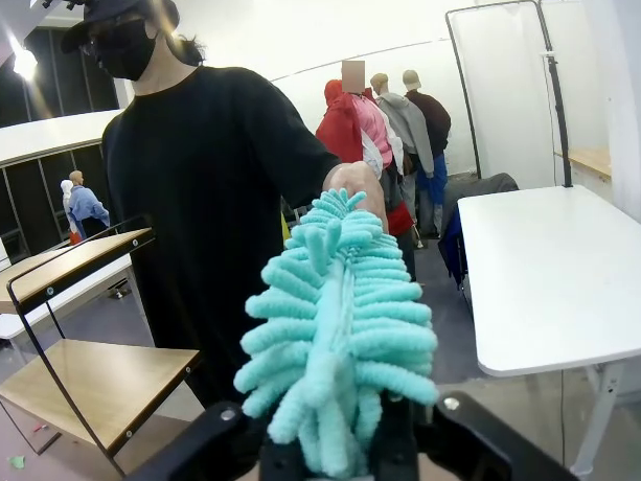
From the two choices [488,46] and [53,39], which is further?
[53,39]

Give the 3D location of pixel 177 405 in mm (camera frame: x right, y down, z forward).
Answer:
(-893, 1016, 2064)

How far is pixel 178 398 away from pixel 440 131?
2986 mm

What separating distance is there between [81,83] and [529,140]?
24.542 ft

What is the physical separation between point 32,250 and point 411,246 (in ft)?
21.404

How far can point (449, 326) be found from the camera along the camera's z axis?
2102 mm

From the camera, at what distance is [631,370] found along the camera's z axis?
3.543 ft

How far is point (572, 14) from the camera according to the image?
251.5 centimetres

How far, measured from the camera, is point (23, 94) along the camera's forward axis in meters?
4.761

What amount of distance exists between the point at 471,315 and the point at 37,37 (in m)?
7.850

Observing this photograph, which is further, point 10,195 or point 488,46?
point 10,195

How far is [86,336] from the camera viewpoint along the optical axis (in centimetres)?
291.4

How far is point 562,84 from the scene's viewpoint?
2.855m

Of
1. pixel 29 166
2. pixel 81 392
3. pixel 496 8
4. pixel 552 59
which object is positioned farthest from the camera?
pixel 29 166

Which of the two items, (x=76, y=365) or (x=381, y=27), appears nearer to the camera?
(x=76, y=365)

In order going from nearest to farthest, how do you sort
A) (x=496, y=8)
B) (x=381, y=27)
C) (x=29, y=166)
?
(x=496, y=8), (x=381, y=27), (x=29, y=166)

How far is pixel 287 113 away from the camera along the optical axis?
23.24 inches

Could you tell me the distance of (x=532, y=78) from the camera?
9.367 feet

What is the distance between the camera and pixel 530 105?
2.953 meters

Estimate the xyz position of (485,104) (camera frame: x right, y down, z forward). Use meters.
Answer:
(1.512, -1.264, 3.075)

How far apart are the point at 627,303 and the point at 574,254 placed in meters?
0.263

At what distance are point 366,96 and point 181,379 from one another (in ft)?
7.545

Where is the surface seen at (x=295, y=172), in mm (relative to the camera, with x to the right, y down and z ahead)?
(-39, -106, 576)
